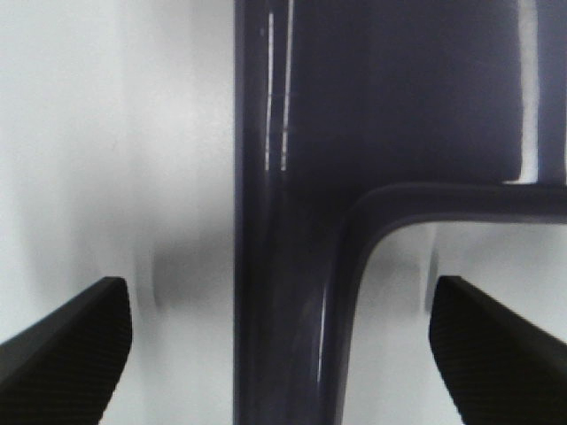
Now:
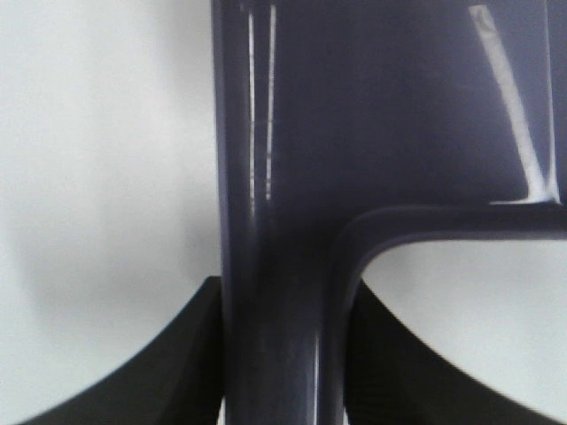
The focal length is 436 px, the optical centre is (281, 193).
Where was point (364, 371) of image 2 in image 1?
on the gripper
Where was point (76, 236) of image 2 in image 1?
[159, 117]
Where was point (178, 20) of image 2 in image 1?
out of view
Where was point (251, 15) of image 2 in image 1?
out of view
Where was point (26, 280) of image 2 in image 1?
[92, 154]
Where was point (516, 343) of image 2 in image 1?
out of view
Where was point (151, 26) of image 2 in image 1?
out of view
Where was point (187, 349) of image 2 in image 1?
on the gripper
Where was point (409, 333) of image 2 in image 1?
on the gripper
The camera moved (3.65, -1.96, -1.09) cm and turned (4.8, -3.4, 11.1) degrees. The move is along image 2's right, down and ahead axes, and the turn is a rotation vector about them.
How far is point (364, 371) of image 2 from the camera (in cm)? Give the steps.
Match in image 1: it moves with the camera, so can't triangulate
Depth by eye: about 8.9 cm
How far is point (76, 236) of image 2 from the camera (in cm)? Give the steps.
Match in image 1: (159, 117)
Lens distortion: small
With the camera's turn undone = (159, 117) rotated by (-4.8, 3.4, -11.1) degrees = (179, 177)
Parallax in x = 179 - 76 = 103 px
Pixels from centre = 179 - 281 = -102 px
Depth = (focal length * move right - pixels from centre * move ahead) / parallax = (436 * 3.65 - (-102) * (-1.09)) / 103 = (1591.4 - 111.18) / 103 = 1480.22 / 103 = 14.4 cm
